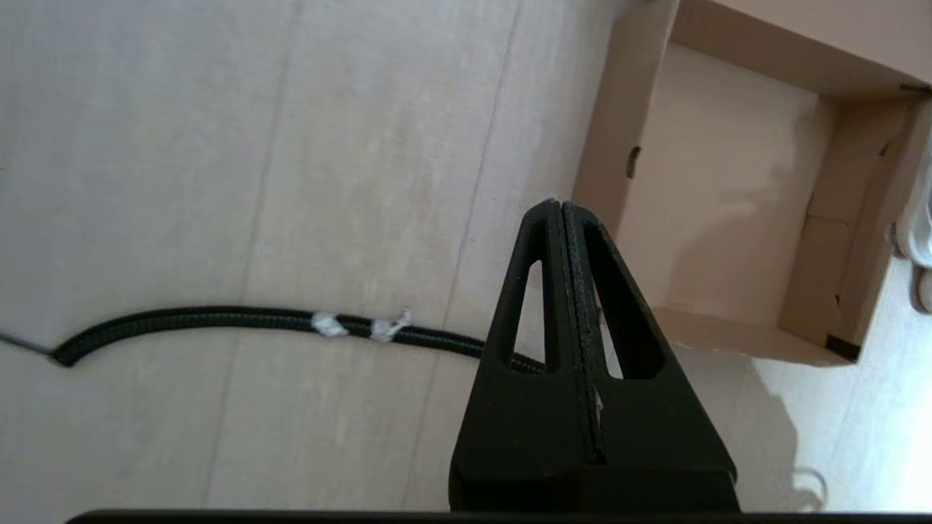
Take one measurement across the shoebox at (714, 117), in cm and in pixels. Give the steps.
Actual size ≈ 34.6 cm
Opposite edges: (599, 89), (918, 167)
Apparent size = √((918 - 599)² + (167 - 89)²) = 328 px
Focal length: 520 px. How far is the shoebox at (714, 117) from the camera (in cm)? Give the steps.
Distance from the camera = focal length × actual size / apparent size = 520 × 34.6 / 328 = 54.9 cm
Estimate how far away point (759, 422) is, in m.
0.710
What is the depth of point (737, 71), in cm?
59.8
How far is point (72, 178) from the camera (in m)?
0.446
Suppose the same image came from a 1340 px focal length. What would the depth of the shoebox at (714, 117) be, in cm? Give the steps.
Distance from the camera = focal length × actual size / apparent size = 1340 × 34.6 / 328 = 141.4 cm
